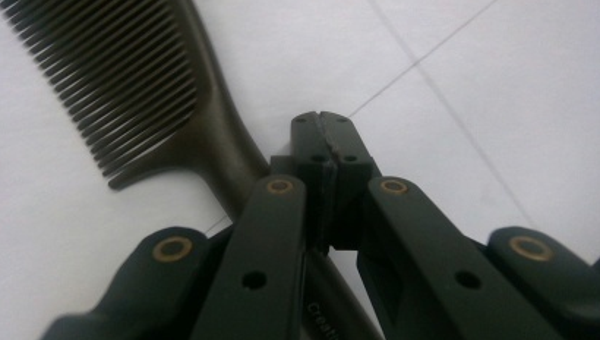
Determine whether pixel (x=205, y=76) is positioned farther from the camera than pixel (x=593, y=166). nope
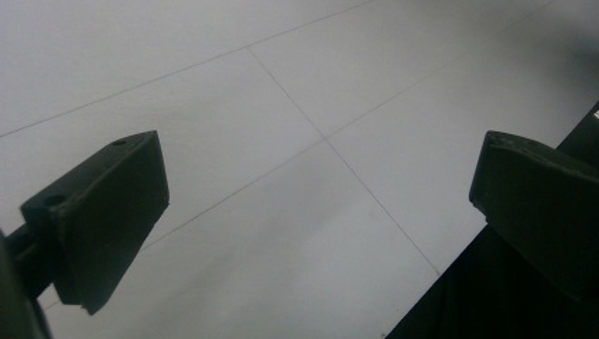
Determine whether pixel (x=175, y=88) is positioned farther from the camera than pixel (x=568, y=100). nope
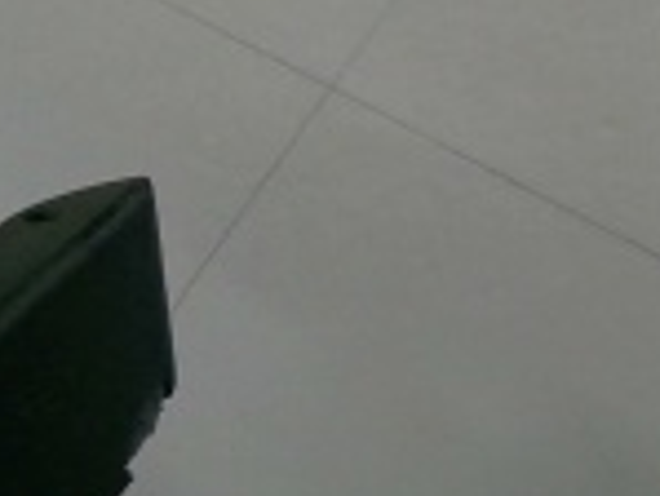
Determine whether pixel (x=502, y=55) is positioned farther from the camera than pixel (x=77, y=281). yep
